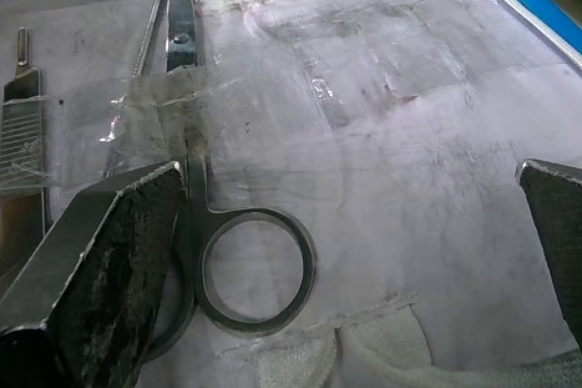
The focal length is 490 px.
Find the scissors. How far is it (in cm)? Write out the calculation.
Position in the image: (201, 226)
Opposite edges: (175, 241), (314, 265)
Span in the image = √((314 − 175)² + (265 − 241)²) = 141 px
Actual span ≈ 2.8 cm
Depth = focal length × actual span ÷ span in the image = 490 × 2.8 ÷ 141 = 9.7 cm
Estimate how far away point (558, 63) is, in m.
0.127
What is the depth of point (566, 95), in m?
0.119
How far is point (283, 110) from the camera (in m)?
0.120
